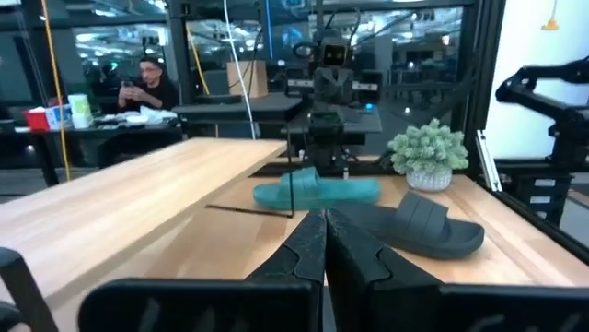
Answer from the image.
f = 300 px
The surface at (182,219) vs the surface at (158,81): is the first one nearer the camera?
yes
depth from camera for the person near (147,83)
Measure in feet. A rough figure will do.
In this image, the depth of the person near (147,83) is roughly 7 feet.
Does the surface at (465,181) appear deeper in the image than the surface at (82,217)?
yes
